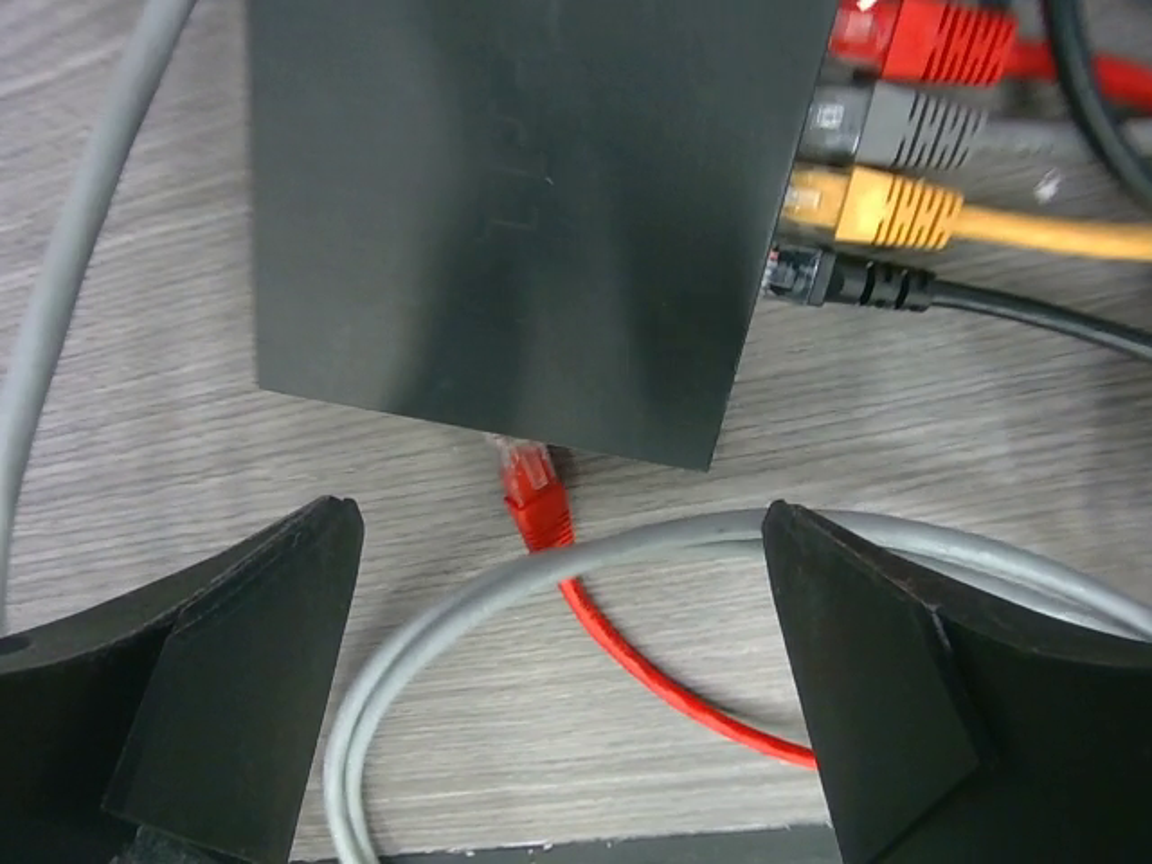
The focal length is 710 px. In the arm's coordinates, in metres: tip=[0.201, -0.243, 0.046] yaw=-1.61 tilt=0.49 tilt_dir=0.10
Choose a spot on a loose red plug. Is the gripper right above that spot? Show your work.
Loose red plug: at (535, 495)
Going straight down, the gripper lands at: (573, 455)
Offset right in the picture ≈ -0.009 m
Offset up in the picture ≈ -0.006 m
Picture right, in the arm's axes = (cos(yaw), sin(yaw)) = (cos(-1.61), sin(-1.61)) = (-0.039, -0.999)
Picture up, in the arm's axes = (-sin(yaw), cos(yaw)) = (0.999, -0.039)
Move = offset right × picture right + offset up × picture up = -0.009 × (-0.039, -0.999) + (-0.006) × (0.999, -0.039) = (-0.006, 0.009) m
Target = tip + move = (0.201, -0.243) + (-0.006, 0.009) = (0.195, -0.234) m
Distance to move = √((-0.006)² + 0.009²) = 0.011 m
Lined up (within 0.02 m)? 0.011 < 0.02, so yes
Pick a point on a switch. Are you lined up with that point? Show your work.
Switch: at (524, 200)
Going straight down, the gripper lands at: (573, 455)
Offset right in the picture ≈ -0.008 m
Offset up in the picture ≈ 0.064 m
Picture right, in the arm's axes = (cos(yaw), sin(yaw)) = (cos(-1.61), sin(-1.61)) = (-0.039, -0.999)
Picture up, in the arm's axes = (-sin(yaw), cos(yaw)) = (0.999, -0.039)
Move = offset right × picture right + offset up × picture up = -0.008 × (-0.039, -0.999) + 0.064 × (0.999, -0.039) = (0.064, 0.005) m
Target = tip + move = (0.201, -0.243) + (0.064, 0.005) = (0.265, -0.238) m
Distance to move = √(0.064² + 0.005²) = 0.064 m
Lined up (within 0.02 m)? 0.064 ≥ 0.02, so no
